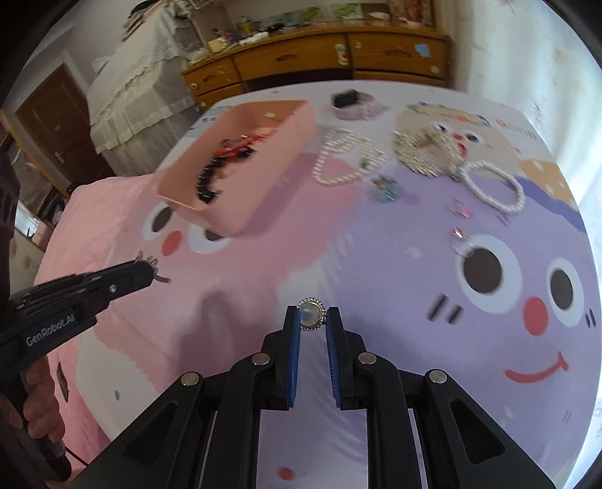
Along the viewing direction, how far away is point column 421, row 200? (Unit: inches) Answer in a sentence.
The z-distance from the camera to point column 421, row 200 is 7.4 in.
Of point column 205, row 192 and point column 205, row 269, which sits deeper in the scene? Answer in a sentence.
Between point column 205, row 192 and point column 205, row 269, the object deeper in the scene is point column 205, row 192.
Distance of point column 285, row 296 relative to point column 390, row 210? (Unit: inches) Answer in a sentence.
The 3D distance between point column 390, row 210 and point column 285, row 296 comes to 4.5 in.
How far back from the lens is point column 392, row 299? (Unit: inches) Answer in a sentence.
Measured from the camera, point column 392, row 299 is 6.2 in away.
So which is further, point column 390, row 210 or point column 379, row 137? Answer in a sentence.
Comparing point column 390, row 210 with point column 379, row 137, the object at greater depth is point column 379, row 137.
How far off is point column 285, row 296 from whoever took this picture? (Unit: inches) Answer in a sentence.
Along the camera's viewing axis, point column 285, row 296 is 7.0 in out.
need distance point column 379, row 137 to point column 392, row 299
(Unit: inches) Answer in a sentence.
Going straight from point column 379, row 137 to point column 392, row 299 covers 7.5 in.
